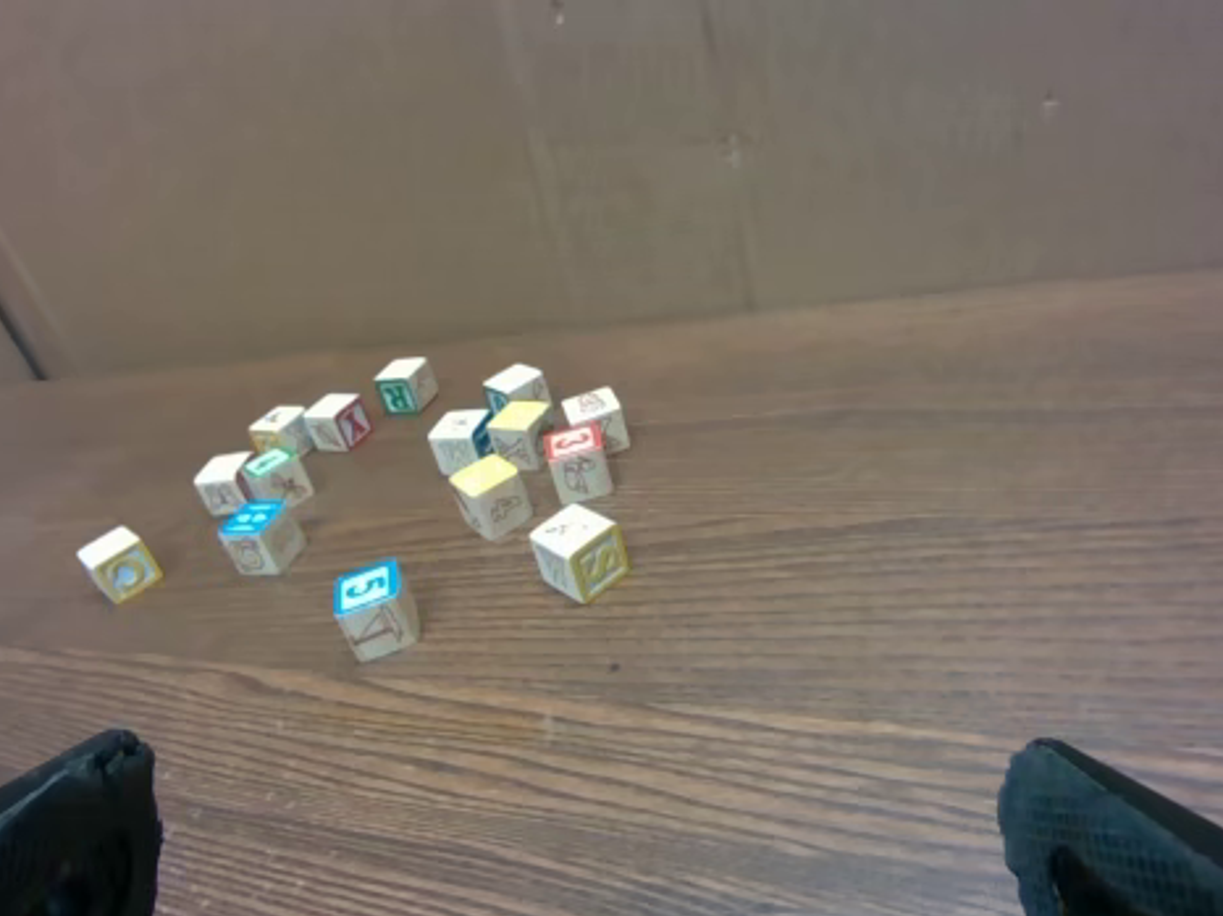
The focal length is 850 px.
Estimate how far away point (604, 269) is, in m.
0.663
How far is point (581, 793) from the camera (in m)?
0.309
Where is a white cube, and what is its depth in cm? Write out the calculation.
Position in the image: (573, 539)
Edges: (544, 578), (615, 525)
Size in the image = sqrt((615 - 544)^2 + (578 - 525)^2) = 89 px
Real size ≈ 4.3 cm
Depth = focal length * real size / size in the image = 850 * 4.3 / 89 = 41.1 cm
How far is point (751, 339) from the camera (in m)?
0.595
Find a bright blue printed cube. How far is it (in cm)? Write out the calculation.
Position in the image: (258, 528)
Edges: (231, 558), (296, 518)
Size in the image = sqrt((296 - 231)^2 + (558 - 518)^2) = 76 px
Real size ≈ 4.1 cm
Depth = focal length * real size / size in the image = 850 * 4.1 / 76 = 45.9 cm
